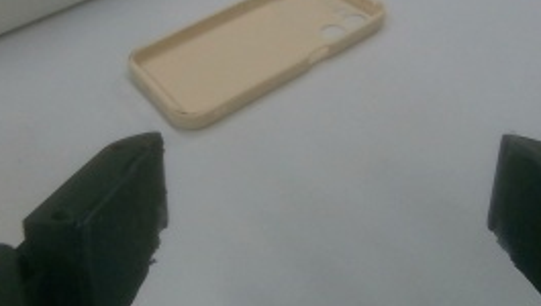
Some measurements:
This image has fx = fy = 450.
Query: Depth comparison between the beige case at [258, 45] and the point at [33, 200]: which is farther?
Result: the beige case at [258, 45]
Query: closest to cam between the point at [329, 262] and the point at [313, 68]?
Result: the point at [329, 262]
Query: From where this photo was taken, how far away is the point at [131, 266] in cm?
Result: 8 cm
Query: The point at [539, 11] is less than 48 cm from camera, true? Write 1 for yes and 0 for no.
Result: 1
